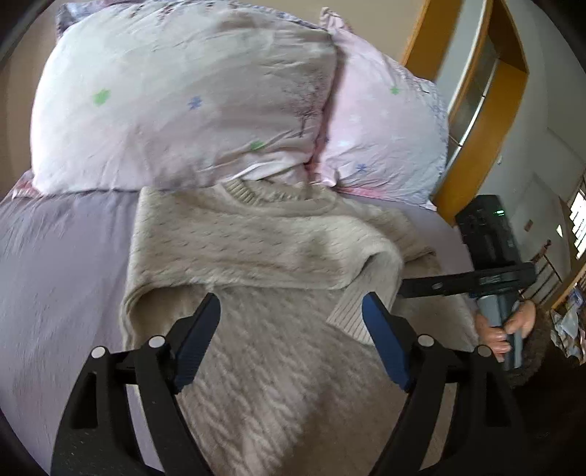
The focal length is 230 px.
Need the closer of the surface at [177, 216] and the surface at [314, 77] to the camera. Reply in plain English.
The nearer to the camera, of the surface at [177, 216] and the surface at [314, 77], is the surface at [177, 216].

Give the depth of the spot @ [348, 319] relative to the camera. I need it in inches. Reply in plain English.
The z-distance from the camera to the spot @ [348, 319] is 8.8 inches.

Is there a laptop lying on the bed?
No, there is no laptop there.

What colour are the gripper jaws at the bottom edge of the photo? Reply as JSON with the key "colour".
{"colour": "black"}

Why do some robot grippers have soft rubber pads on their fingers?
Soft rubber pads add grip and help keep the gripper from damaging what it holds.

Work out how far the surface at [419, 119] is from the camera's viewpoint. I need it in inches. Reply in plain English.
The camera sees the surface at [419, 119] at a depth of 16.0 inches.

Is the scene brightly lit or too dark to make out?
The scene is brightly lit and easy to make out.

